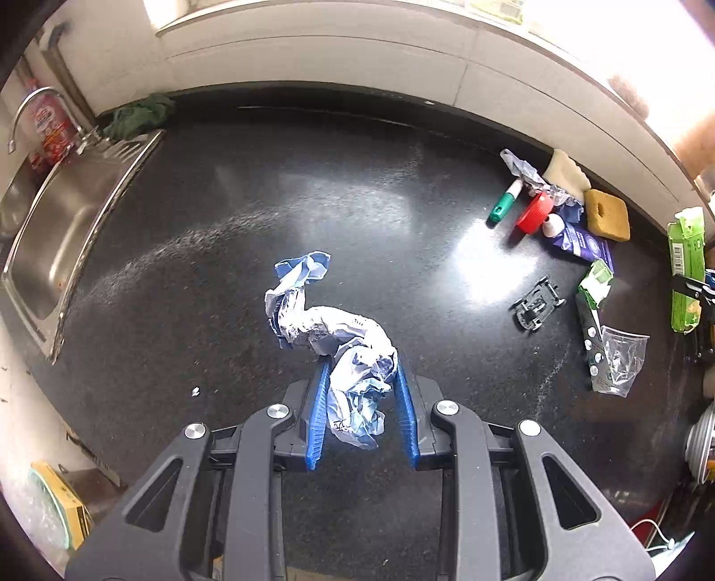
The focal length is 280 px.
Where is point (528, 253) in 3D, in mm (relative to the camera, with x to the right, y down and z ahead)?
(184, -39, 250)

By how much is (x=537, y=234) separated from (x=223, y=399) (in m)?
0.356

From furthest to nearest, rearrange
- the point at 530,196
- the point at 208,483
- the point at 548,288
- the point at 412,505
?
the point at 530,196, the point at 548,288, the point at 412,505, the point at 208,483

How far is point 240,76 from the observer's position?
0.276 metres

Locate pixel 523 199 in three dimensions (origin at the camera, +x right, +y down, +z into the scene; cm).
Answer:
(20.1, -10.9, 27.5)

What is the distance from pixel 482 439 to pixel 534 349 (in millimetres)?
206

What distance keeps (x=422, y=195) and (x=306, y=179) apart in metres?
0.121

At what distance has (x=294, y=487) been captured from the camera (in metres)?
0.170

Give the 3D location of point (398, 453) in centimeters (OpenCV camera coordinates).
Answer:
(3.2, 12.6, 18.4)

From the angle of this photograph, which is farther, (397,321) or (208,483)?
(397,321)

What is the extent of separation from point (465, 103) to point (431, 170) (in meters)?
0.115

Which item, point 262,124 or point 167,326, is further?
point 262,124

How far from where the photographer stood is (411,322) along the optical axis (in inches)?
8.65

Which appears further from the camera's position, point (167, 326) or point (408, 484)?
point (167, 326)

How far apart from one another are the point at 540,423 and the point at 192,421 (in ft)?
1.016

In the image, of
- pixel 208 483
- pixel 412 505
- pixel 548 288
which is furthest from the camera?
pixel 548 288

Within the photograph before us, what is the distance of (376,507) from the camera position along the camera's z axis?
0.167 meters

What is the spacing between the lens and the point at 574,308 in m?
0.232

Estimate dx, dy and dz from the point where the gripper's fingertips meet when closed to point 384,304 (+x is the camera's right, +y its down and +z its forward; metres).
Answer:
(0.023, -0.023, 0.093)

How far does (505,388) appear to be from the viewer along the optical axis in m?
0.203

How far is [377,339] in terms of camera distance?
10.5cm

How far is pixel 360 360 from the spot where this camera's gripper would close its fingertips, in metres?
0.032

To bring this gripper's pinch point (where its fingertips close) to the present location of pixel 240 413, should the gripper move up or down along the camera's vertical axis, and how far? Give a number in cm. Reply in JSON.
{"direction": "down", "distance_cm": 6.3}

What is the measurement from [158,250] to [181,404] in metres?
0.158

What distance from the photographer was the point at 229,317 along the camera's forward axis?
0.213m

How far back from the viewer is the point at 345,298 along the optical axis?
0.224 meters

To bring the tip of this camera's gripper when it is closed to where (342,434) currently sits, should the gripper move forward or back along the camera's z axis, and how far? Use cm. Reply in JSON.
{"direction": "back", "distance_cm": 2.9}
